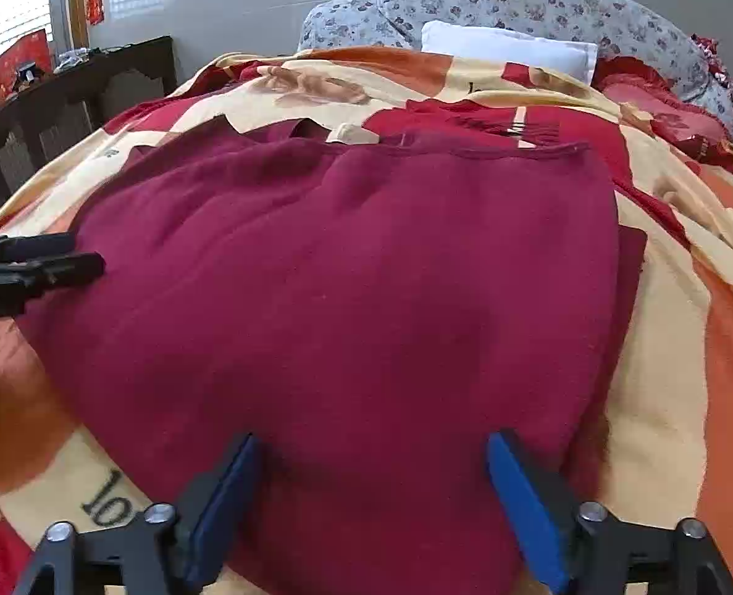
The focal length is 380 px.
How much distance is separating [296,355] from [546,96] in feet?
1.566

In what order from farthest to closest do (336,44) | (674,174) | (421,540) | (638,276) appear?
1. (336,44)
2. (674,174)
3. (638,276)
4. (421,540)

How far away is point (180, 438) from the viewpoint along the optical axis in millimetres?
116

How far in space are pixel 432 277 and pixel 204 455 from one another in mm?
108

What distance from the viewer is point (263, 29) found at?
47.69 inches

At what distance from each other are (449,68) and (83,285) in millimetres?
540

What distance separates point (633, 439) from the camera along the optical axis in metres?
0.116

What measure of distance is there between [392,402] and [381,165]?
0.160 metres

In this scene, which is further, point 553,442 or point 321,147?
point 321,147

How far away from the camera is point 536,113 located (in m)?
0.375

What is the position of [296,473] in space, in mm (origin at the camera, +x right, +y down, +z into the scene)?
(-22, 54, 106)

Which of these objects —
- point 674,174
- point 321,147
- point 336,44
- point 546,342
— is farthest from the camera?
point 336,44

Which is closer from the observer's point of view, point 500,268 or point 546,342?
point 546,342

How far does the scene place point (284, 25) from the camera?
117.5 cm

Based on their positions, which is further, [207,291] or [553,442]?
[207,291]

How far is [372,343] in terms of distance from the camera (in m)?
0.130

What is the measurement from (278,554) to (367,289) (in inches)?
3.90

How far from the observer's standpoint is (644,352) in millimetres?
139

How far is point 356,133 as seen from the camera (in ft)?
0.890

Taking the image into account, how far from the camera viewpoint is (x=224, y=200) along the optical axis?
0.223 meters

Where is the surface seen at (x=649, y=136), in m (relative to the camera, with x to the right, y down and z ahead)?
(0.378, -0.232, 0.373)

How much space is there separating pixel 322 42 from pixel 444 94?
0.617 meters

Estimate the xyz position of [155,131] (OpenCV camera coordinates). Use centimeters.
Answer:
(-26.3, -21.5, 39.2)
